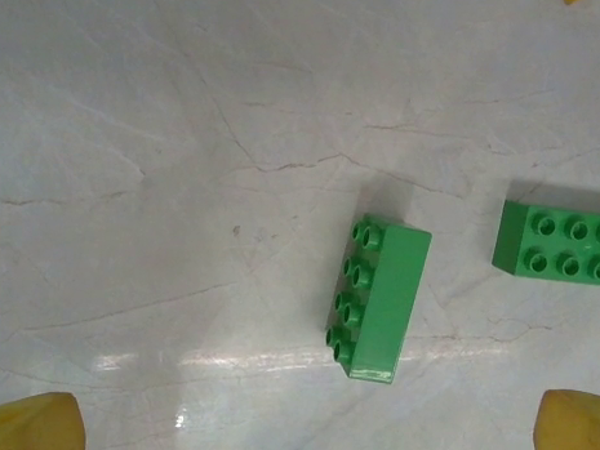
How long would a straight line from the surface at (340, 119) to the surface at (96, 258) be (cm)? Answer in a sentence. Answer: The distance is about 11.7 cm.
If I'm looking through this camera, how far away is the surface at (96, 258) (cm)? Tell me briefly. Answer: 20.9 cm or so.
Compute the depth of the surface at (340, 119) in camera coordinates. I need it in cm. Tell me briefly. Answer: Approximately 21.4 cm.
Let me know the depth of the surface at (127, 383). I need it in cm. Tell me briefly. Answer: Estimated at 22.0 cm.
